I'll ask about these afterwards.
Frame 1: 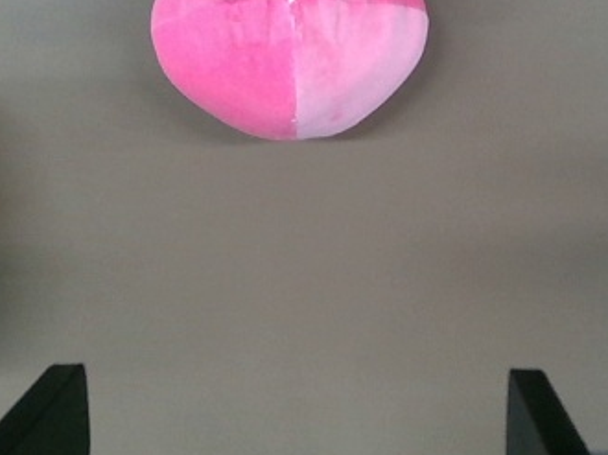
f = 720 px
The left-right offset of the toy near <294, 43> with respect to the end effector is 2.1 cm left.
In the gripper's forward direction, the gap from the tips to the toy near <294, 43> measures 26.8 cm.
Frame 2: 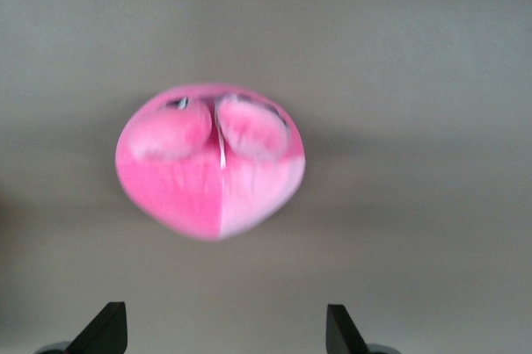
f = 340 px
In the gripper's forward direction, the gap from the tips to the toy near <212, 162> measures 10.4 cm.
